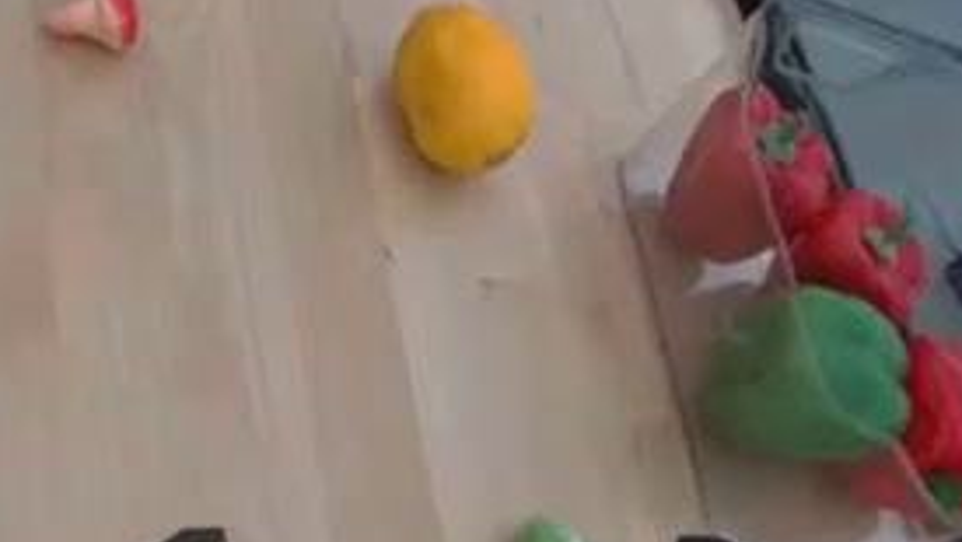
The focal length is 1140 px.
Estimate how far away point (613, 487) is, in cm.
48.5
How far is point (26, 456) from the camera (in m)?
0.364
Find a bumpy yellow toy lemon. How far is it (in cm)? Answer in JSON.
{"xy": [460, 61], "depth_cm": 47.8}
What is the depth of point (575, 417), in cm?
49.1
